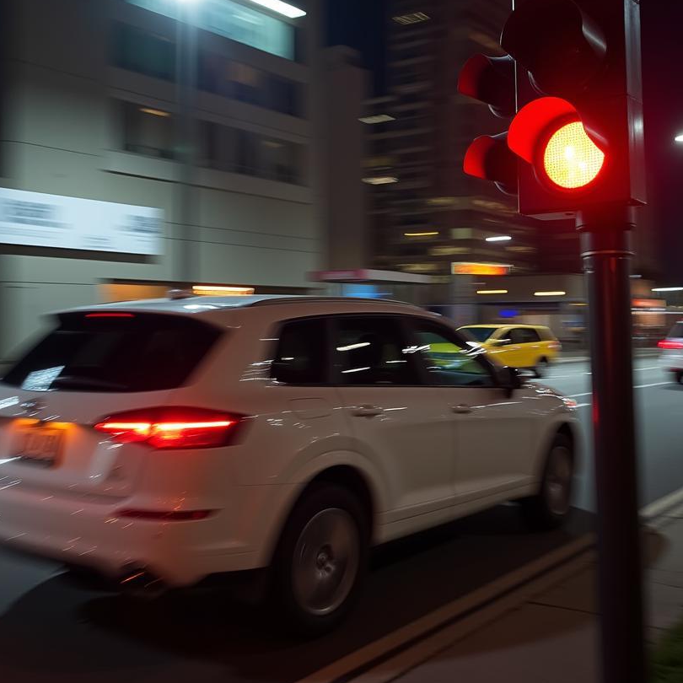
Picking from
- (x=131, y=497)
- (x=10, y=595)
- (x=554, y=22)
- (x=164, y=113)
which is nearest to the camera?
(x=554, y=22)

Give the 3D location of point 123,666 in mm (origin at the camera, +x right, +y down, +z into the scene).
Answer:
(-1035, 1542, 4124)

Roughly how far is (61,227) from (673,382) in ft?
64.4

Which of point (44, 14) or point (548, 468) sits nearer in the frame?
point (548, 468)

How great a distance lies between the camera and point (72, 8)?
29.1 meters

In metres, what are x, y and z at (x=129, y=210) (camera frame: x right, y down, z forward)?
(-7.68, -4.75, 30.97)

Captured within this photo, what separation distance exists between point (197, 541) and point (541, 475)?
3.50 m

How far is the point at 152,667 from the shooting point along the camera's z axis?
13.5 ft

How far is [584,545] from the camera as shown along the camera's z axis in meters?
6.43

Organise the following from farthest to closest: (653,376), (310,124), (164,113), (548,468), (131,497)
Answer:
(310,124) → (164,113) → (653,376) → (548,468) → (131,497)

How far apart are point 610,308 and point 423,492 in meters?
2.47

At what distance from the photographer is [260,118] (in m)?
37.4

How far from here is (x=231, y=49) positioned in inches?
1413

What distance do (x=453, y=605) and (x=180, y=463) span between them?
6.59 ft

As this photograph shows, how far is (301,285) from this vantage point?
3999cm

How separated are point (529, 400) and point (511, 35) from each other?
3.84m

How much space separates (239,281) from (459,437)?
31347mm

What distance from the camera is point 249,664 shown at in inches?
165

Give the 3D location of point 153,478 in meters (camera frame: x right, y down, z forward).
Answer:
(-0.86, 0.62, 3.92)

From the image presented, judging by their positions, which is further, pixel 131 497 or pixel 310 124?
pixel 310 124

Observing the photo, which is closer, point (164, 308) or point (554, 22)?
point (554, 22)

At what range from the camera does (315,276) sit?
37.7m

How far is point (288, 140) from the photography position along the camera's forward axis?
39043 mm
